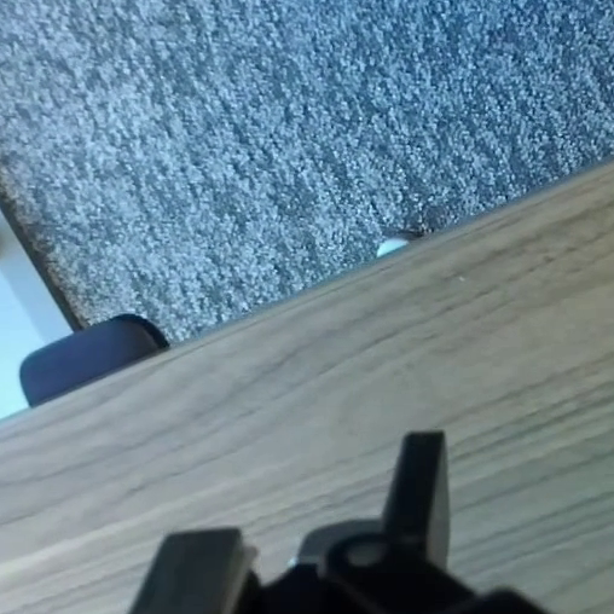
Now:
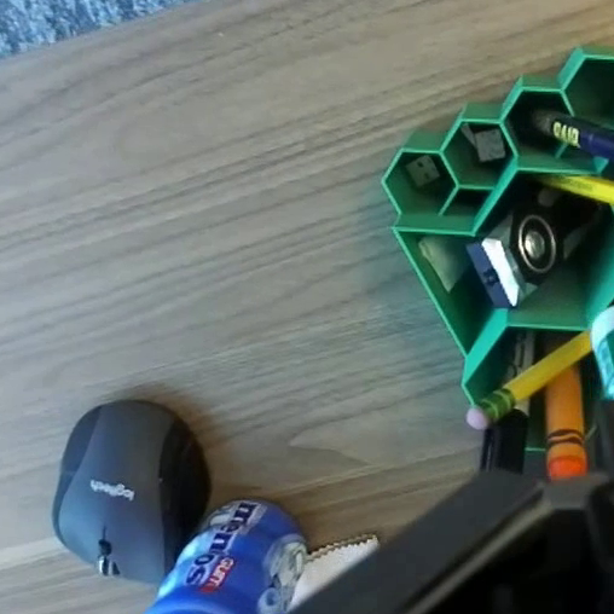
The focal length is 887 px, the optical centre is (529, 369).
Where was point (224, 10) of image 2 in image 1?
[462, 250]
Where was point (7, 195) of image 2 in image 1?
[223, 486]
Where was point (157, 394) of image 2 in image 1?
out of view
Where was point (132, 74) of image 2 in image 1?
[357, 337]
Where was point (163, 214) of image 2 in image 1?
hidden
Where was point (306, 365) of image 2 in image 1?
out of view
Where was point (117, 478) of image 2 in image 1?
out of view
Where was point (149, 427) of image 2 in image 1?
out of view
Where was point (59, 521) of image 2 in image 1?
out of view
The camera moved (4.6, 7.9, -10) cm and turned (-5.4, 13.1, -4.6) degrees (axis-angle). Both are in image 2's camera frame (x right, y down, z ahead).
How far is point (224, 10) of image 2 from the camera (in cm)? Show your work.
Match in image 1: (462, 250)
Lens distortion: small
Without the rotation = (462, 250) rotated by (5.4, -13.1, 4.6) degrees = (262, 142)
Parallax in y = 142 − 10 = 132 px
Pixels from centre = 142 − 369 = -227 px
Depth = (focal length × move down − pixels from centre × move ahead) ÷ parallax = (887 × 7.9 − (-227) × (-10)) ÷ 132 = (7007.3 − 2270) ÷ 132 = 4737.3 ÷ 132 = 35.9 cm
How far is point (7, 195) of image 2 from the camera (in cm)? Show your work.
Match in image 1: (223, 486)
Lens distortion: small
Without the rotation = (223, 486) rotated by (5.4, -13.1, 4.6) degrees = (-31, 374)
Parallax in y = 374 − 195 = 179 px
Pixels from centre = 374 − 369 = 5 px
Depth = (focal length × move down − pixels from centre × move ahead) ÷ parallax = (887 × 7.9 − 5 × (-10)) ÷ 179 = (7007.3 − (-50)) ÷ 179 = 7057.3 ÷ 179 = 39.4 cm
